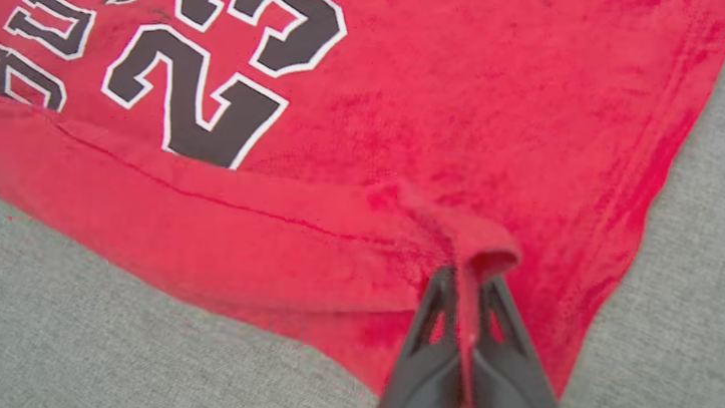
(1) Let me know the depth of the spot at pixel (644, 220). Tell me briefly.
Solution: It's 157 millimeters away.
(2) Distance from camera: which is greater, the spot at pixel (213, 318) or the spot at pixel (280, 67)? Tell me briefly.
Solution: The spot at pixel (280, 67) is farther.
(3) What's the range from the camera to the spot at pixel (324, 235)? Tell me briefly.
Solution: The spot at pixel (324, 235) sits about 172 millimeters away.
(4) Find the depth of the spot at pixel (503, 85). Tell me briefly.
Solution: Around 192 millimeters.
(5) What's the camera depth reading for the spot at pixel (371, 326)? Tell me briefly.
Solution: Approximately 161 millimeters.
